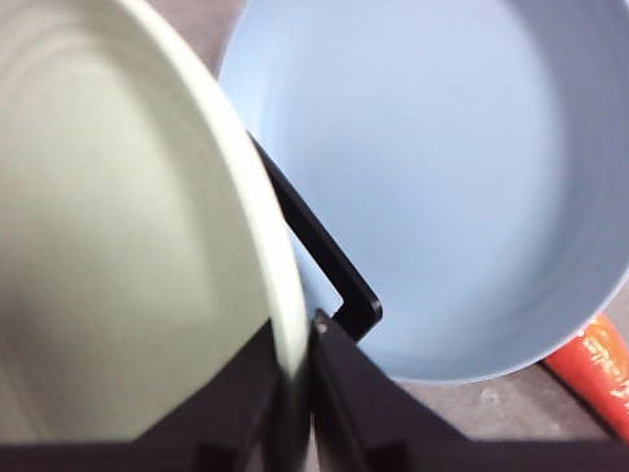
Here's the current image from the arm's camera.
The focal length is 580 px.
* **the green plate at column 72, row 225 distance to camera:** 177 millimeters.
* **pixel column 362, row 297/pixel column 340, row 43 farther from lens:** Pixel column 340, row 43.
* **depth to pixel column 628, row 361:** 314 millimeters.
* **pixel column 543, row 151 ↔ the green plate at column 72, row 225 distance:** 169 millimeters.
* **extra camera distance pixel column 610, row 119 compared to pixel column 335, row 381:** 106 millimeters.
